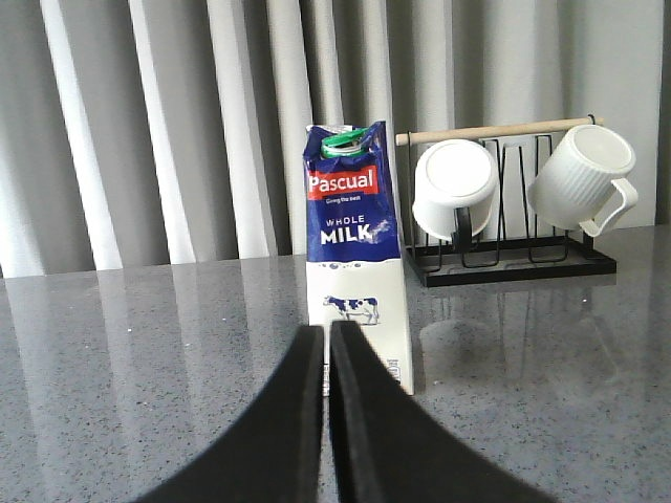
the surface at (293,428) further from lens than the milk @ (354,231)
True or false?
False.

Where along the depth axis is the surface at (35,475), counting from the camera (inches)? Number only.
13.1

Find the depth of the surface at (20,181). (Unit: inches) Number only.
30.5

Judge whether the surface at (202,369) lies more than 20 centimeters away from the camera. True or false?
True.

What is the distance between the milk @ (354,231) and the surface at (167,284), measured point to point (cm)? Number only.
41.9

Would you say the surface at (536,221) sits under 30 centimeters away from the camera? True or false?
False.

